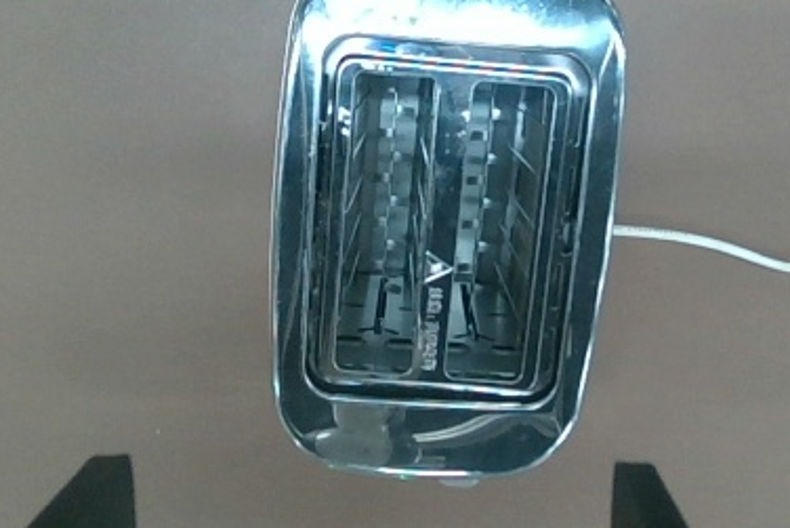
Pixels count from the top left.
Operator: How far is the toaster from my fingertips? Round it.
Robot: About 0.21 meters
